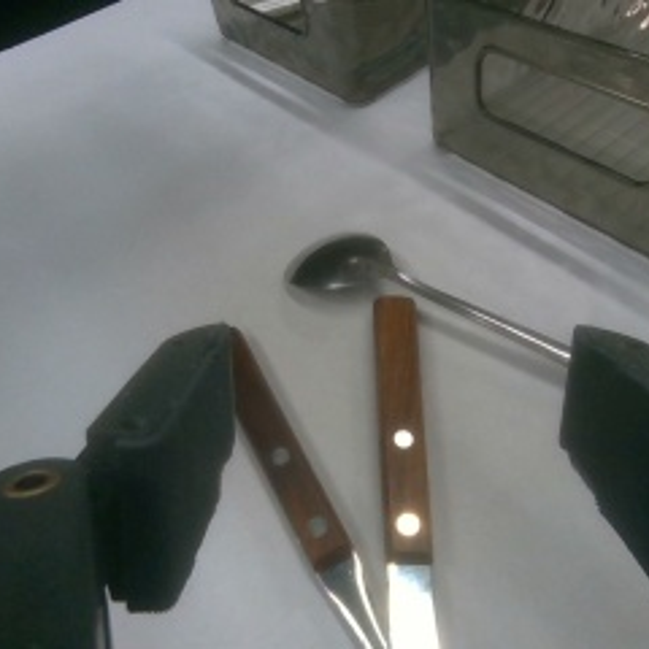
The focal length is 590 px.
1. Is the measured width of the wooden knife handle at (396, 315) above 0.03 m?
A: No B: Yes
A
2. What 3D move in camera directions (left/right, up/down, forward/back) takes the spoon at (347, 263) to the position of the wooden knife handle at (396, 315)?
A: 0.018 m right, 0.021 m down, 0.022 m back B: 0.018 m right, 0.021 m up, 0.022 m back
A
